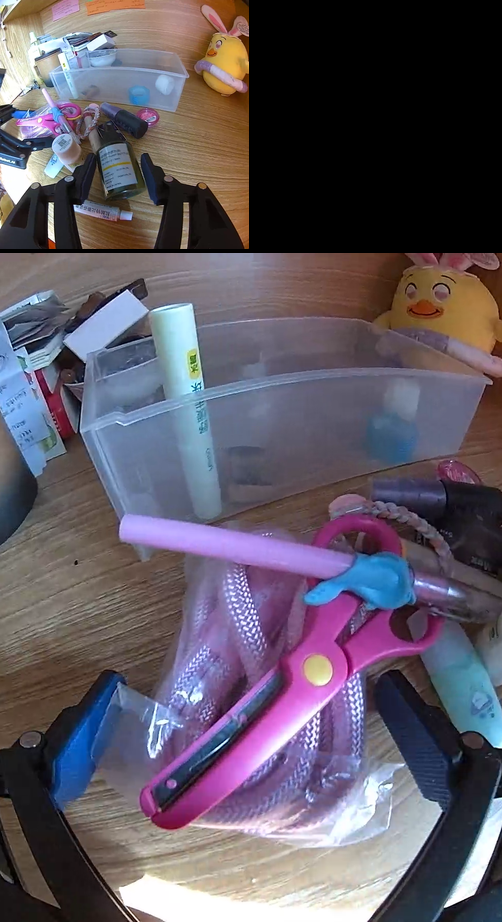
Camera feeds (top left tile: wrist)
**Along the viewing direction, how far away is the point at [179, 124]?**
177 millimetres

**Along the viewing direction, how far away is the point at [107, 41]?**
296 millimetres

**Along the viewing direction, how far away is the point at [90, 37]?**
280 millimetres

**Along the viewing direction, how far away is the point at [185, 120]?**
182 millimetres

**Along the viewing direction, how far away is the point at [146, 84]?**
173 millimetres

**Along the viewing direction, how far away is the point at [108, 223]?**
90 millimetres

